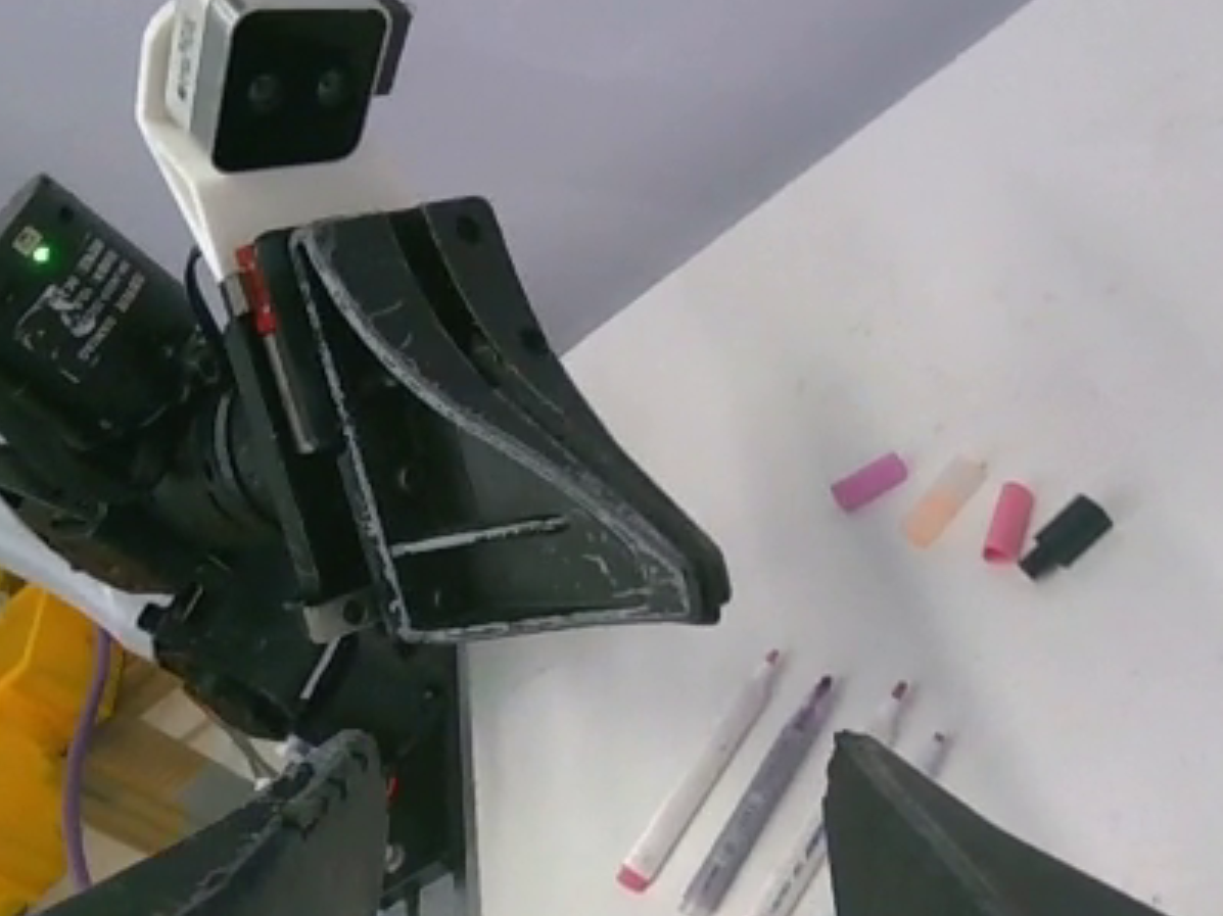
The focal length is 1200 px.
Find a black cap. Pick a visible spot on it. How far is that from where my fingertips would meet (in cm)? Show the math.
Where the fingertips would meet: at (606, 756), depth ≈ 14.9 cm
Black cap: at (1080, 528), depth ≈ 41.6 cm
Forward = object depth - fingertip depth = 41.6 - 14.9 = 26.7 cm
Right of the fingertips ≈ 16.3 cm
Down from the fingertips ≈ -4.8 cm
Distance = sqrt(forward^2 + right^2 + down^2) = sqrt(26.7^2 + 16.3^2 + (-4.8)^2) = 31.6 cm
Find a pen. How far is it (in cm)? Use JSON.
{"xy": [780, 767], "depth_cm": 44.5}
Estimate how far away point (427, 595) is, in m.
0.29
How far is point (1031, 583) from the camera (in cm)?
42.7
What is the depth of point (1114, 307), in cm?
47.5
